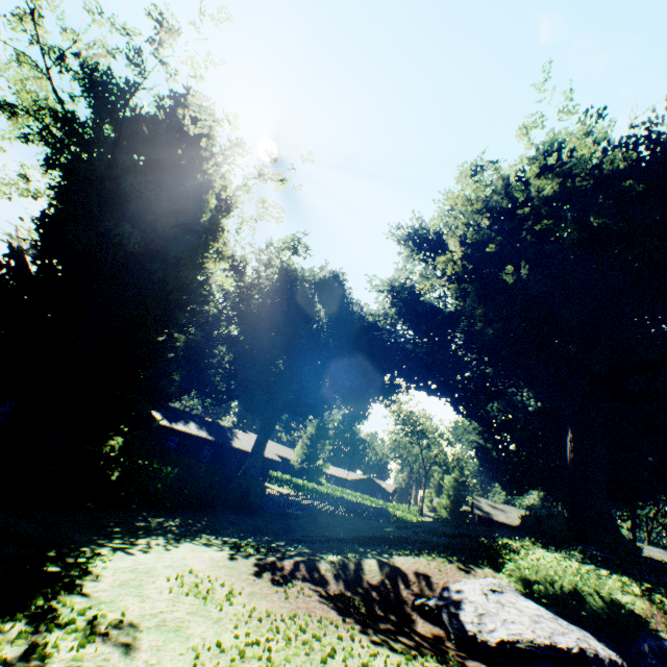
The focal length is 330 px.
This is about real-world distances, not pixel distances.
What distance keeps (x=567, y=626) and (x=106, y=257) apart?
2107cm

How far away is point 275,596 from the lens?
7.24 meters

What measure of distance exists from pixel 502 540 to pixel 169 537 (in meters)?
13.0

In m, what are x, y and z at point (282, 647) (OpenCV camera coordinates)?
(-0.80, 4.98, 5.29)

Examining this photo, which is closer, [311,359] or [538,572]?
[538,572]

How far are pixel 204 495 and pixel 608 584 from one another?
57.1 feet

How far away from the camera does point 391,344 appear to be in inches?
1331

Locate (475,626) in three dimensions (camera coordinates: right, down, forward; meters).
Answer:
(3.29, 6.79, 7.72)

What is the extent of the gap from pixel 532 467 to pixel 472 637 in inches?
1398

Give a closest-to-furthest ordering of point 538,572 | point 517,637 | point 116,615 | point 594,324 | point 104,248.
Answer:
point 116,615
point 517,637
point 538,572
point 104,248
point 594,324

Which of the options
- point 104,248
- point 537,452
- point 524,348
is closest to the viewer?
point 104,248

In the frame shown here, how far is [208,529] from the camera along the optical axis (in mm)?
14078

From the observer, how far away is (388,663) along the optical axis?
19.3 feet

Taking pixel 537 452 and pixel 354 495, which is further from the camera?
pixel 354 495

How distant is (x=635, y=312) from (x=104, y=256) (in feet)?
101

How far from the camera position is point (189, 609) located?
5.62 metres

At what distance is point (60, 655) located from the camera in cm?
379

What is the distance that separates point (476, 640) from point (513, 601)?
1710mm

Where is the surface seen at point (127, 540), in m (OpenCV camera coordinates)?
(-5.65, 5.68, 9.16)

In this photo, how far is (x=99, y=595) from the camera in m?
5.37

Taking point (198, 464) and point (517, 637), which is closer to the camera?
point (517, 637)

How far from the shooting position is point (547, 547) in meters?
13.4

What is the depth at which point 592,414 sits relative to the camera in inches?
929
